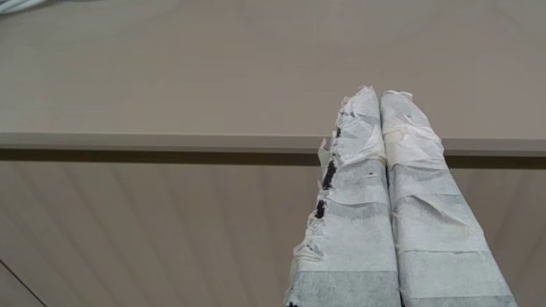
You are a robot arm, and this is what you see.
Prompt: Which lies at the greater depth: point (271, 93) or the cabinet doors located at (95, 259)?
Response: cabinet doors located at (95, 259)

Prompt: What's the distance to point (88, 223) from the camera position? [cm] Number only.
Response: 49.9

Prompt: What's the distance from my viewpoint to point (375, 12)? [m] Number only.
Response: 0.492

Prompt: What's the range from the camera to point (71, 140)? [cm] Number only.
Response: 41.1

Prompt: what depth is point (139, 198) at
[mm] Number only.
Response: 456

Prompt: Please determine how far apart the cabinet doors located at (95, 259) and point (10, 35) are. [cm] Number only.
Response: 25.3

